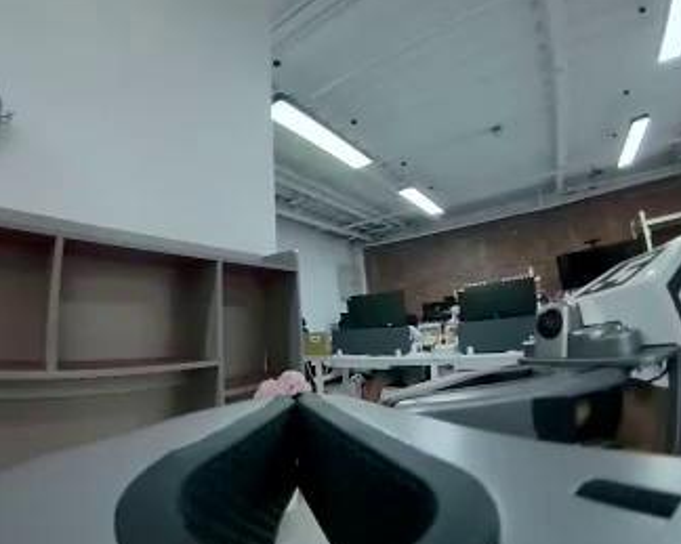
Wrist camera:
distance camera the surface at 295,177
380 cm

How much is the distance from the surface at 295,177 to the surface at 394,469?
396 cm

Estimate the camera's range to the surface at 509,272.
463 cm

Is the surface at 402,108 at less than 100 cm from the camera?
nope

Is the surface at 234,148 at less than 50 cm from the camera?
nope

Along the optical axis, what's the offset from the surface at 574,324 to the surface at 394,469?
-9 cm

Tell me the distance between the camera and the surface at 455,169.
400 cm

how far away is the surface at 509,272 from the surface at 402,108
311 cm

